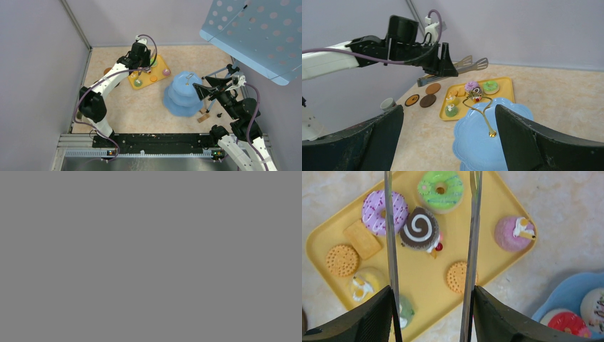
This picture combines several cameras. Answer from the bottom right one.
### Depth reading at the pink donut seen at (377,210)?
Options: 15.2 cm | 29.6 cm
29.6 cm

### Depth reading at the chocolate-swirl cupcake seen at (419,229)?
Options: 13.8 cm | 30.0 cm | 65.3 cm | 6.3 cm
30.0 cm

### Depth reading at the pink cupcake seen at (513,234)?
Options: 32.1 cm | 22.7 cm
32.1 cm

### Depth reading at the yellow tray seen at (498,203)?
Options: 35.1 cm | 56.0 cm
35.1 cm

